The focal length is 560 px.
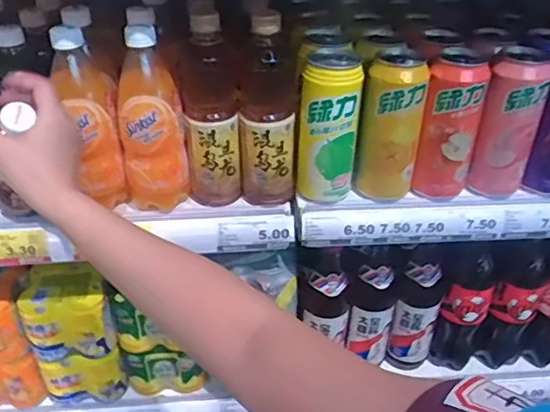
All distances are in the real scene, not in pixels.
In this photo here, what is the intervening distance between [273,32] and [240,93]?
7.4 centimetres

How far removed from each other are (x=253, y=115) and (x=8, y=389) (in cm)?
51.8

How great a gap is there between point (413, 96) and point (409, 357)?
0.42 m

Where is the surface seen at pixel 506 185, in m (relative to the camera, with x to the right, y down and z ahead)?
(0.260, -0.023, 0.628)

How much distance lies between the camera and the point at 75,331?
72.1 cm

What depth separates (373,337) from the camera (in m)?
0.79

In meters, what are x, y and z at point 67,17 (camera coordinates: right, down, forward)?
(-0.224, -0.203, 0.604)

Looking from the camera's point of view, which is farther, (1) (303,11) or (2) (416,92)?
(1) (303,11)

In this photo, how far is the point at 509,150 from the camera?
1.975 feet

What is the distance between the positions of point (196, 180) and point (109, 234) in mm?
180

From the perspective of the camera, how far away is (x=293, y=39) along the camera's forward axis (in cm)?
64.3

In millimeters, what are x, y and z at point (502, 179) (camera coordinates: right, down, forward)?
(253, -29, 624)

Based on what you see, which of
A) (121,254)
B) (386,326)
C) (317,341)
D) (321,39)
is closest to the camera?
(317,341)

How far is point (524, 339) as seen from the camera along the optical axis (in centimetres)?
79.9

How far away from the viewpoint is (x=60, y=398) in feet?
2.59

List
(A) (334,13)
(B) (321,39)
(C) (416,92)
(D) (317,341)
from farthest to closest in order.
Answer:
(A) (334,13)
(B) (321,39)
(C) (416,92)
(D) (317,341)

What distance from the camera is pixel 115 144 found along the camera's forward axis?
605 millimetres

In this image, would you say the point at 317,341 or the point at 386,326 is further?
the point at 386,326

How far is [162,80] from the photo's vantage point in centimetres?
58.3

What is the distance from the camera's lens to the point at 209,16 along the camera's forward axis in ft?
1.81

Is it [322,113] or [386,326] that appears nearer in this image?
[322,113]

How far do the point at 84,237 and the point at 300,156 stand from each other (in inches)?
9.82

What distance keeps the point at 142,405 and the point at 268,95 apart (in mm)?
493
